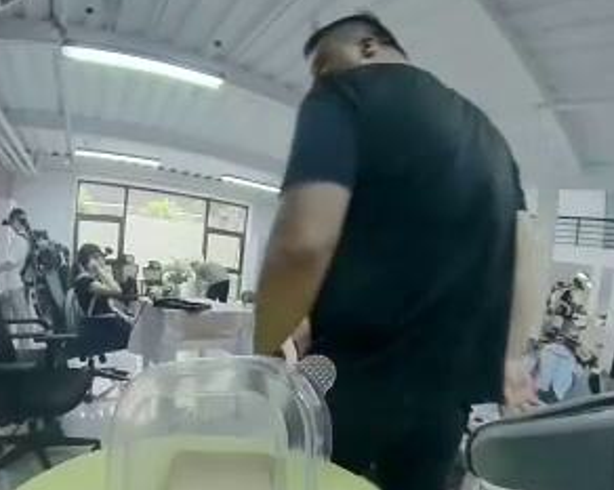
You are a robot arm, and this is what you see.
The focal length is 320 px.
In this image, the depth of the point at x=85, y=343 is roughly 2040 millimeters.
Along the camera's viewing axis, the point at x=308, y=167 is 483 millimeters out.
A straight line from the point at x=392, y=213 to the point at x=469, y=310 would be 219 millimeters long.
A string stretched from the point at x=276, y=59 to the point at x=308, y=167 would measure 2866 millimeters.
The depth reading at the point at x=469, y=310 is 521 millimeters.
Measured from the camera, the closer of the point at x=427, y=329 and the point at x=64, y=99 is the point at x=427, y=329.
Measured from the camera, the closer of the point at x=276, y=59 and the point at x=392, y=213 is the point at x=392, y=213.
